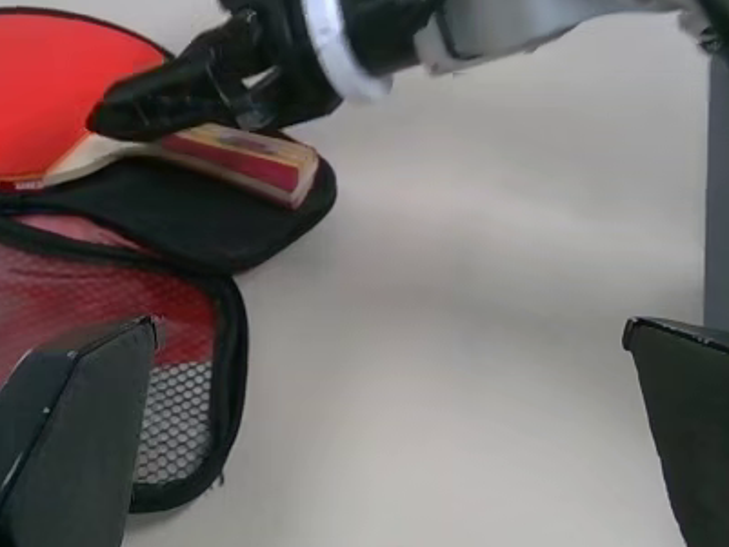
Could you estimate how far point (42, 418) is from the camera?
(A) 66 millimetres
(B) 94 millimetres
(A)
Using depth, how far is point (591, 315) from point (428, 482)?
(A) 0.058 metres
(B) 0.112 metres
(B)
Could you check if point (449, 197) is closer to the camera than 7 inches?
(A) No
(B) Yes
(A)
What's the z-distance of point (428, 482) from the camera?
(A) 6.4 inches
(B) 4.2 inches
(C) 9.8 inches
(C)
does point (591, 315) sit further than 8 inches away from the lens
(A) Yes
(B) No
(A)
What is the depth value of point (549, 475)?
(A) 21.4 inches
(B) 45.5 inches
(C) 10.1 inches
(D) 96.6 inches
(C)
